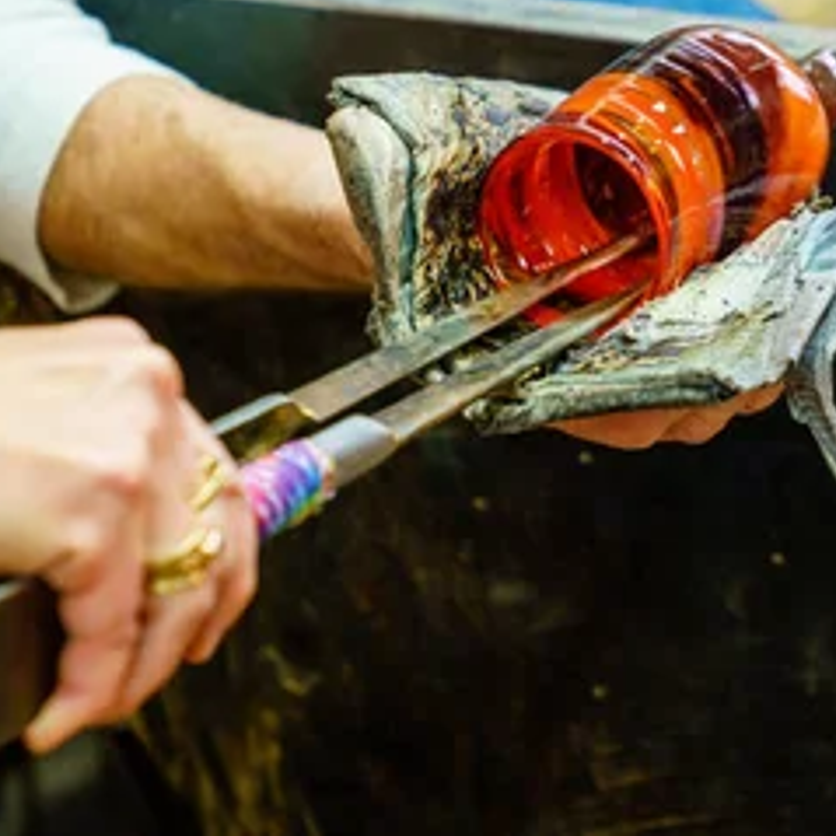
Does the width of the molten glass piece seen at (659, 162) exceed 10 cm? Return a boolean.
false
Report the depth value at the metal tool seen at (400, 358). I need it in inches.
about 47.0 in
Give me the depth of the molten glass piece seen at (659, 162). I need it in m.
about 1.256 m
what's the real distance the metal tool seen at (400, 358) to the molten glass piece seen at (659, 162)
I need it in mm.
about 119 mm
